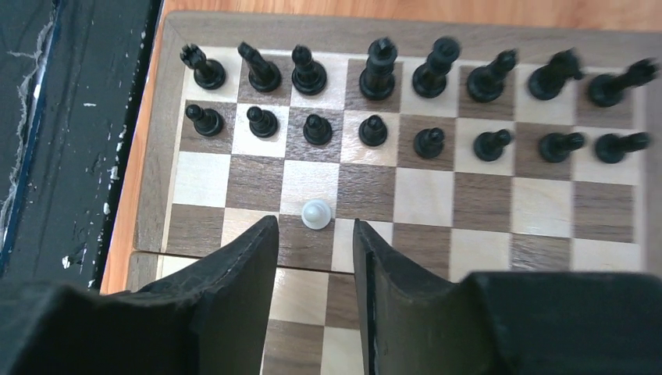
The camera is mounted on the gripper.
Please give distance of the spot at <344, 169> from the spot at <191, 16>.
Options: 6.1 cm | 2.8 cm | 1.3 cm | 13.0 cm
13.0 cm
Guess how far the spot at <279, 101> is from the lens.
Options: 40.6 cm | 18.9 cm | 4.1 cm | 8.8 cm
18.9 cm
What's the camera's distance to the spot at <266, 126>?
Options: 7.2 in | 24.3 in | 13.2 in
7.2 in
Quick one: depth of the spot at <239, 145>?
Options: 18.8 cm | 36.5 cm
18.8 cm
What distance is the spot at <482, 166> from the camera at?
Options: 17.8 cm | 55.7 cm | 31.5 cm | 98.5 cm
17.8 cm
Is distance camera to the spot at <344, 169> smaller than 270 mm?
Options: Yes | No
Yes
